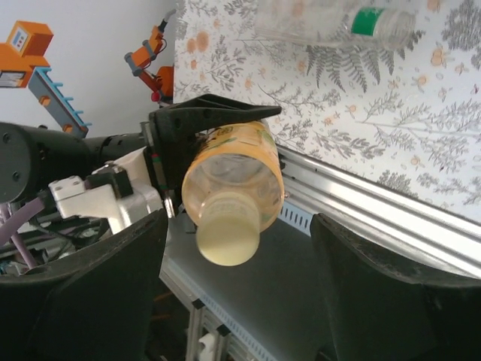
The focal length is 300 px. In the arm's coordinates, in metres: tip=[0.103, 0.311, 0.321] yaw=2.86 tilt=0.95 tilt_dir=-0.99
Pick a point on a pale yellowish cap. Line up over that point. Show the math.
Pale yellowish cap: pixel (229, 239)
Spot straight below the gripper: (238, 217)
Error right in the picture ≈ 0.009 m (as if seen from straight overhead; perspective puts the point's pixel left of the landing spot)
Error up in the picture ≈ -0.004 m
Picture right, in the arm's axes = (cos(yaw), sin(yaw)) = (cos(2.86), sin(2.86)) = (-0.961, 0.278)
Picture up, in the arm's axes = (-sin(yaw), cos(yaw)) = (-0.278, -0.961)
Move = error right * picture right + error up * picture up = 0.009 * (-0.961, 0.278) + (-0.004) * (-0.278, -0.961) = (-0.008, 0.006) m
Goal = tip + move = (0.103, 0.311) + (-0.008, 0.006) = (0.095, 0.317) m
Distance to move = sqrt((-0.008)^2 + 0.006^2) = 0.010 m
Lined up before moving (within 0.02 m)? 0.010 < 0.02, so yes
